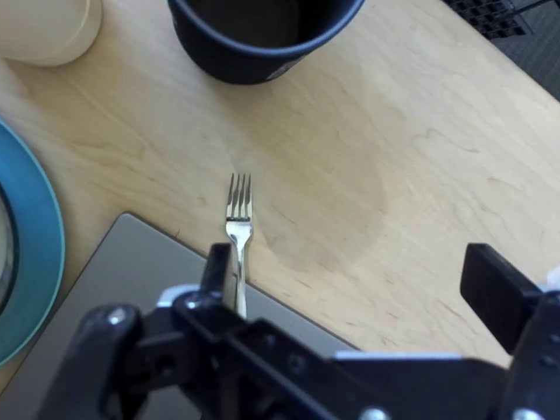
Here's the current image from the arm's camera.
Prompt: Distance of pixel (9, 374) from the lens? Use metres. Leave out the unit.
Response: 0.369

Prompt: Judging by depth only, is pixel (461, 154) nearer to the viewer than pixel (118, 325)?
Response: no

Prompt: How far off is pixel (457, 337) from whoever took this picture? Use metres. Leave out the unit.
Response: 0.453

Prompt: How far from pixel (294, 146) is pixel (9, 374)? Use metres. Leave out the unit.
Response: 0.324

Prompt: Pixel (192, 349) or pixel (294, 146), farther from camera?
Response: pixel (294, 146)

Prompt: Please report the distance between the lens and pixel (44, 105). Use metres. Leave out the unit.
Response: 0.343

Prompt: distance from pixel (192, 349) to pixel (118, 325)? Use metres. Leave out the unit.
Response: 0.020

